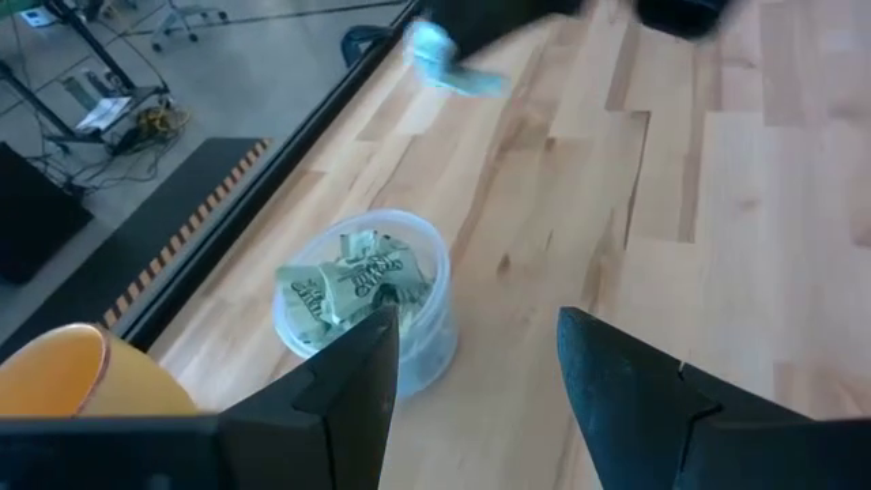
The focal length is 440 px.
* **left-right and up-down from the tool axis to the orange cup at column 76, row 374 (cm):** left: 23.5, down: 11.0
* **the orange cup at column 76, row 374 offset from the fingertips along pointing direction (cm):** 13.0
